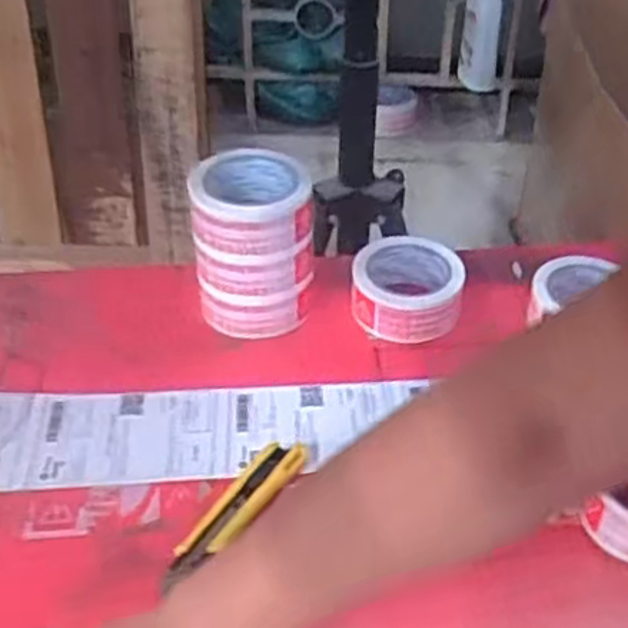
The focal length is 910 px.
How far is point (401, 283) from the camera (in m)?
0.87
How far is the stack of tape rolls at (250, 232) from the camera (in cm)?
85.7
